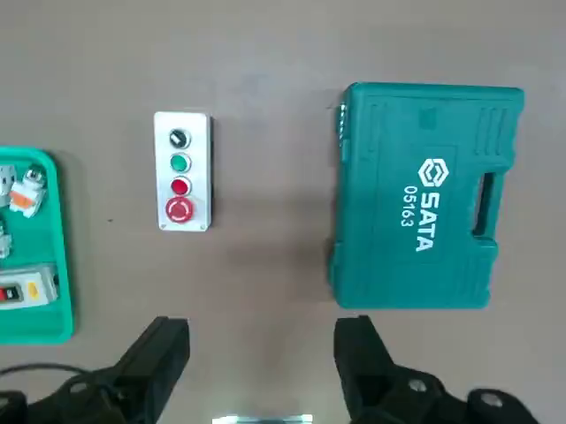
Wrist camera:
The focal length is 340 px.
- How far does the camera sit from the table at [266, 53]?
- The camera is 20.2 inches from the table at [266, 53].
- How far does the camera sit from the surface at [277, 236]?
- The camera is 23.0 inches from the surface at [277, 236].
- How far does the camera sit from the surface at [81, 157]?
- The camera is 21.3 inches from the surface at [81, 157].
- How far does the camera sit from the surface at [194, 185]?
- The camera is 19.2 inches from the surface at [194, 185].
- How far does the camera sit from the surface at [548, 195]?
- The camera is 23.0 inches from the surface at [548, 195].
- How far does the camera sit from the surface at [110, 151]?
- The camera is 21.3 inches from the surface at [110, 151].
